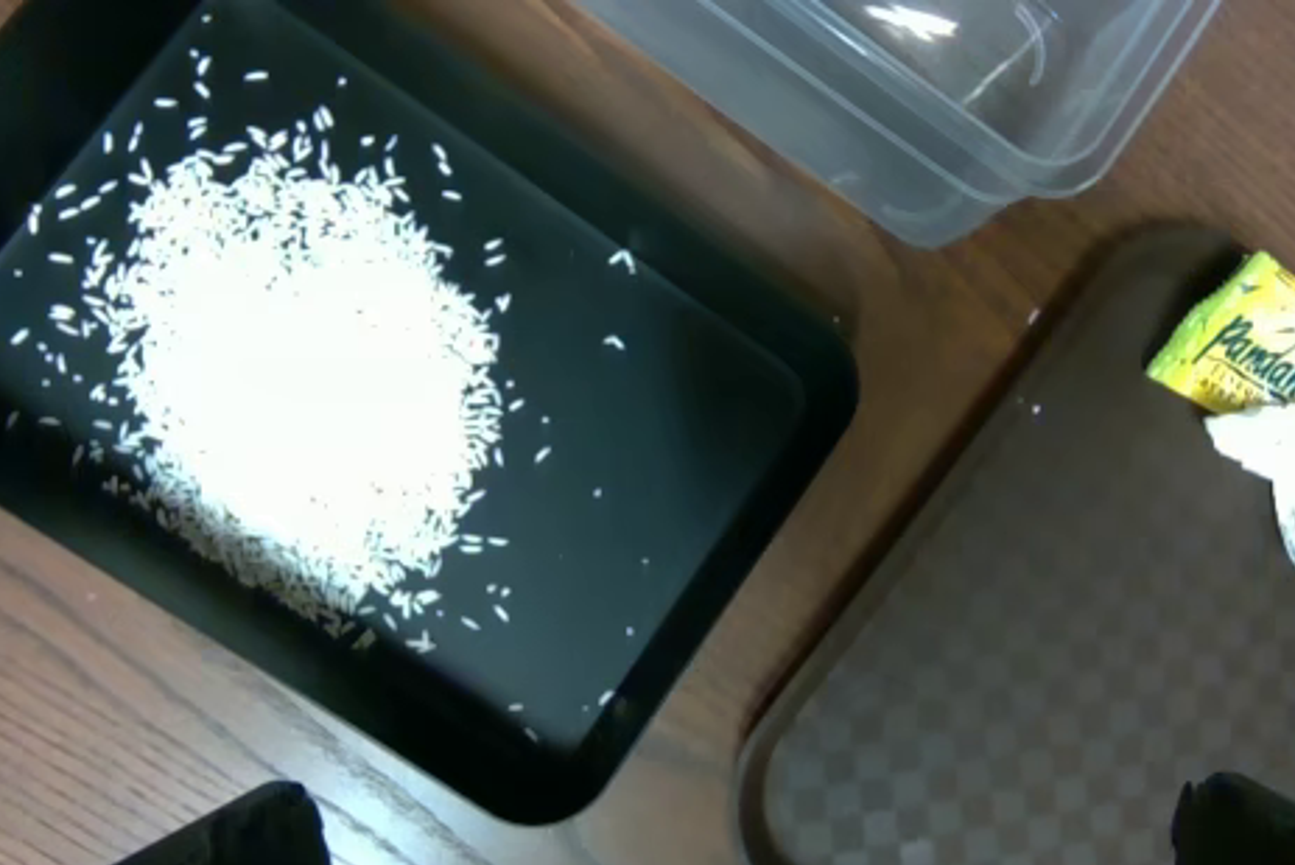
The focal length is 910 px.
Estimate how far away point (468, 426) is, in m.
0.313
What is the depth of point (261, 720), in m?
0.304
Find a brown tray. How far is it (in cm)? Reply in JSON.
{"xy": [1083, 653], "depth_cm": 34.0}
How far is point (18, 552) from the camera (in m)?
0.294
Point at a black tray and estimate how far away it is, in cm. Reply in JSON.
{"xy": [692, 421], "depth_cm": 32.5}
